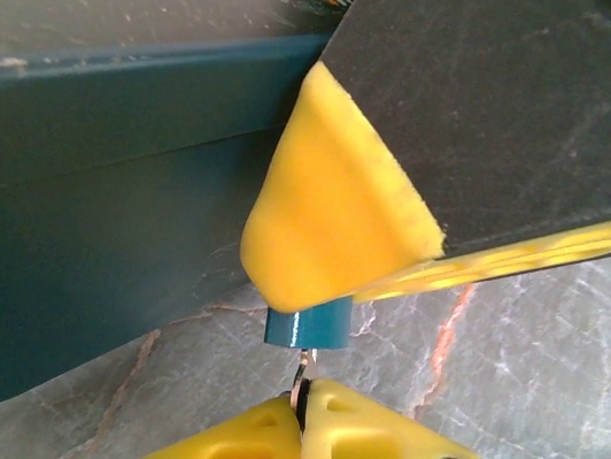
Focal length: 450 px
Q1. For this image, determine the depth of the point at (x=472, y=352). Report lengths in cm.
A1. 17.3 cm

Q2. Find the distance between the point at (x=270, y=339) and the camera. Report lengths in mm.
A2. 85 mm

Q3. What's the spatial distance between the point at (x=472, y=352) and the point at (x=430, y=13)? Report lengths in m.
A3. 0.144 m

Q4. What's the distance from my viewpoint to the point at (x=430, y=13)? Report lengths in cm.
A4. 6.1 cm

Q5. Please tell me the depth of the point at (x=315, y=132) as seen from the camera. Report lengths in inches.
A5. 2.7 in

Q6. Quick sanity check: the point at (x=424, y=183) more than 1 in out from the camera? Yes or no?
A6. Yes

